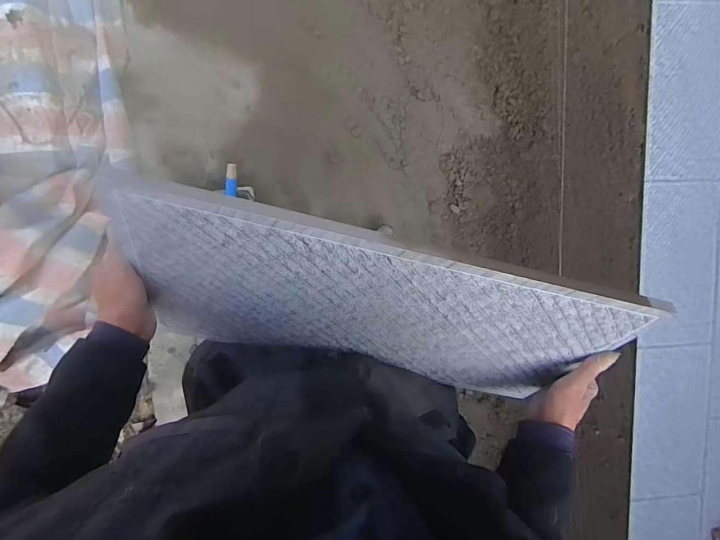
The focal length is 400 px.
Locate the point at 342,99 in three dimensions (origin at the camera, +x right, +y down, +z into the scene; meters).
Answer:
(-0.063, -0.606, 1.407)

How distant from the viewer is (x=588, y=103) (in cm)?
136.0

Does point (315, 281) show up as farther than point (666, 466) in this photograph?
No

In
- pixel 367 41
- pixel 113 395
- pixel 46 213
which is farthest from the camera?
pixel 367 41

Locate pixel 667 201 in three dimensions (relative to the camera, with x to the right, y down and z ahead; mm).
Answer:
(1105, -247, 1422)

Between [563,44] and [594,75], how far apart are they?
0.496 feet

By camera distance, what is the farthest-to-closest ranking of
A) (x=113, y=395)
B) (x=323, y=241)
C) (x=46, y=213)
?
(x=46, y=213), (x=113, y=395), (x=323, y=241)

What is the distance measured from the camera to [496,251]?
1.487m

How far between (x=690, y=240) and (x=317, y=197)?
138.5 centimetres

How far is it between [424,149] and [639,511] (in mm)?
1639

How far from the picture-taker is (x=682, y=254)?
145.2 cm

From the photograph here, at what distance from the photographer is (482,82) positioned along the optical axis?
4.644ft

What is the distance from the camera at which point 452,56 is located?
1.412 metres

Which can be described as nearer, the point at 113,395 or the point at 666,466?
the point at 113,395

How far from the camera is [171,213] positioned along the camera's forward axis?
14.79 inches

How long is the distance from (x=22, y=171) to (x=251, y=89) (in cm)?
80.5

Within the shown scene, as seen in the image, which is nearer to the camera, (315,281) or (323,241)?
(323,241)

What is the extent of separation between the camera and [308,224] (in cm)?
37.7

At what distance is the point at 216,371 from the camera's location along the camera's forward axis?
0.540 m

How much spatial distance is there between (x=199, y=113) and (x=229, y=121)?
0.345 ft

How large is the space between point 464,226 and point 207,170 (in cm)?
96.9

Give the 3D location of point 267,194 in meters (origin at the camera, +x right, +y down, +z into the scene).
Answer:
(-0.345, -0.283, 1.479)

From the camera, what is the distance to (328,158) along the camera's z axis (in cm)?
144.1
